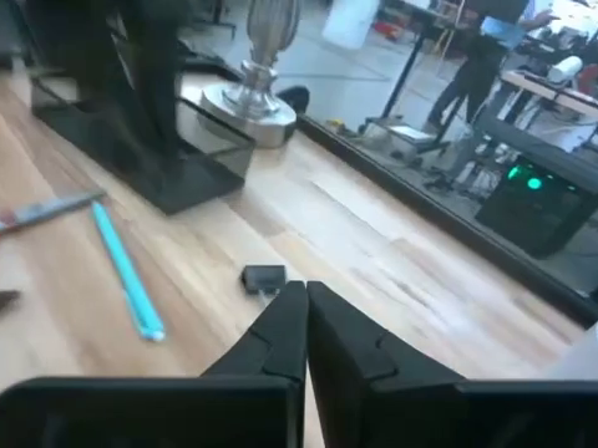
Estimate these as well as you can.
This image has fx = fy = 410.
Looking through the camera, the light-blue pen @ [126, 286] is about 25.7 cm away.
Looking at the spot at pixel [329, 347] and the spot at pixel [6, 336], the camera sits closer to the spot at pixel [329, 347].
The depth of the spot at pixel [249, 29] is 47.1 cm.
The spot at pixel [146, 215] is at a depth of 32.4 cm.
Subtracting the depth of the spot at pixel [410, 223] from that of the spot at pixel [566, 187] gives 201.1 cm.
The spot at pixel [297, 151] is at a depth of 53.5 cm.
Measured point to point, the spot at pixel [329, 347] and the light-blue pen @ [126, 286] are 21.6 cm apart.
